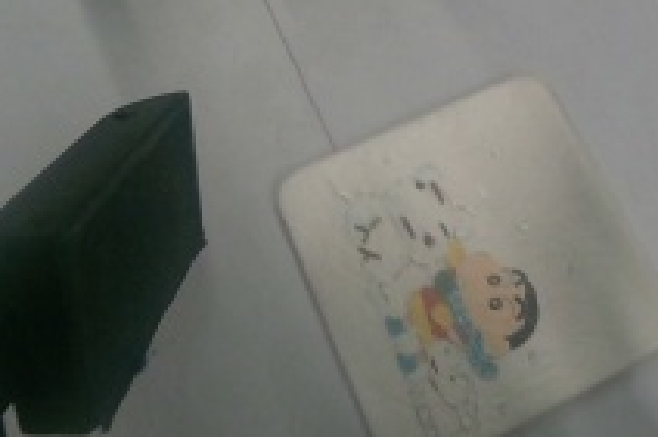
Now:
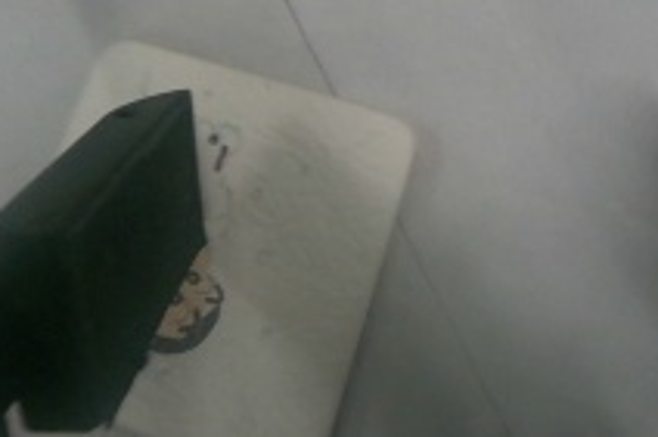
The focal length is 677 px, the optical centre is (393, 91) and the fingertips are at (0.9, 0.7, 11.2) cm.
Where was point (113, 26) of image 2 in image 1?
[135, 71]
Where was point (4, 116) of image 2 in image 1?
[28, 144]
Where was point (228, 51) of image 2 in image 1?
[237, 96]
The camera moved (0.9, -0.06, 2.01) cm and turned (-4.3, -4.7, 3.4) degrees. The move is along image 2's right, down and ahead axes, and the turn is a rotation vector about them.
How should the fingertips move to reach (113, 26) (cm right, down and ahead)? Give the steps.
Same point in image 1: (135, 71)
Lens distortion: small
Corrected for the turn = (135, 71) rotated by (4.3, 4.7, -3.4) degrees = (194, 35)
Parallax in x = 194 - 113 = 81 px
Pixels from centre = 194 - 393 = -199 px
Depth = (focal length * move right - pixels from centre * move ahead) / parallax = (677 * 0.9 - (-199) * 2.01) / 81 = (609.3 - (-399.99)) / 81 = 1009.29 / 81 = 12.5 cm
Right of the camera = (x - centre x) * depth / focal length = (113 - 393) * 12.5 / 677 = -5.2 cm
Down from the camera = (y - centre y) * depth / focal length = (26 - 91) * 12.5 / 677 = -1.2 cm
Offset = (right, down, depth) - fingertips = (-5.2, -1.2, 12.5) - (0.9, 0.7, 11.2) = (-6.1, -1.9, 1.3) cm
Between the fingers? no
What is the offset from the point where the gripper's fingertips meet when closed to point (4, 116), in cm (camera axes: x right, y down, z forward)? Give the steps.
Same point in image 1: (28, 144)
Lens distortion: small
Corrected for the turn = (28, 144) rotated by (4.3, 4.7, -3.4) degrees = (100, 111)
Parallax in x = 100 - 4 = 96 px
Pixels from centre = 100 - 393 = -293 px
Depth = (focal length * move right - pixels from centre * move ahead) / parallax = (677 * 0.9 - (-293) * 2.01) / 96 = (609.3 - (-588.93)) / 96 = 1198.23 / 96 = 12.5 cm
Right of the camera = (x - centre x) * depth / focal length = (4 - 393) * 12.5 / 677 = -7.2 cm
Down from the camera = (y - centre y) * depth / focal length = (116 - 91) * 12.5 / 677 = 0.5 cm
Offset = (right, down, depth) - fingertips = (-7.2, 0.5, 12.5) - (0.9, 0.7, 11.2) = (-8.1, -0.2, 1.3) cm
Between the fingers? no
